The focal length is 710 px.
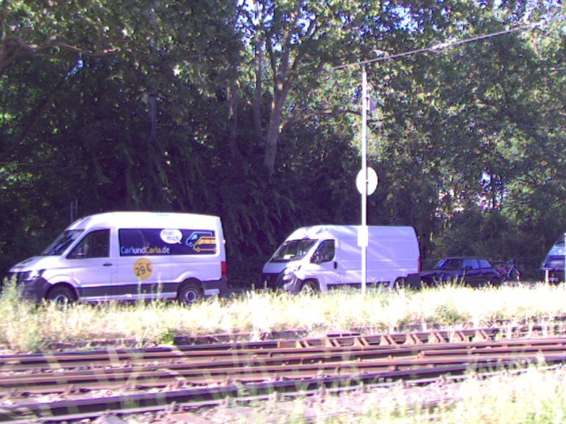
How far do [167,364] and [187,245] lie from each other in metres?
11.1

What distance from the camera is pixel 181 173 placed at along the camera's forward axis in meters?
28.5

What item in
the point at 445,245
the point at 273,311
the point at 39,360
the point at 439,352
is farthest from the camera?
the point at 445,245

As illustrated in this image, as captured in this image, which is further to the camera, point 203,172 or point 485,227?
point 485,227

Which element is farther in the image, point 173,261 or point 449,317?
point 173,261

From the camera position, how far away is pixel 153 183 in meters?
26.1

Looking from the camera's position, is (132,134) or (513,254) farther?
(513,254)

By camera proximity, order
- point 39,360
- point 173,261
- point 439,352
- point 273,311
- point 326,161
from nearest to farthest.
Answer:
point 39,360, point 439,352, point 273,311, point 173,261, point 326,161

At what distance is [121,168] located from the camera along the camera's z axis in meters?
26.1

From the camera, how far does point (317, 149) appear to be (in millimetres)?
33157

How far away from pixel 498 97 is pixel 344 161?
1723cm

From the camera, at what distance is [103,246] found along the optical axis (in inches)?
710

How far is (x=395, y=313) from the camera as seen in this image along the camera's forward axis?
46.3 feet

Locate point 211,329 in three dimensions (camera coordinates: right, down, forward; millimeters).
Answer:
(-1192, 1880, 11695)

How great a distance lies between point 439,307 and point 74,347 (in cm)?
783

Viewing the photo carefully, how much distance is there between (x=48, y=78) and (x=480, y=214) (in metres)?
28.2

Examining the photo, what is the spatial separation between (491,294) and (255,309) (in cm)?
624

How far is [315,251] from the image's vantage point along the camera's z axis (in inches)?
880

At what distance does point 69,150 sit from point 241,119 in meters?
9.48

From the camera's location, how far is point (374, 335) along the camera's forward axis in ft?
40.4

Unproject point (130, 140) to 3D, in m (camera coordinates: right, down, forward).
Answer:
(-5.38, -2.41, 24.96)

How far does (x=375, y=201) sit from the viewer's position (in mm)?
32749

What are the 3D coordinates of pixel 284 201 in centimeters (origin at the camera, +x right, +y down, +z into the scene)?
(3, -43, 2939)
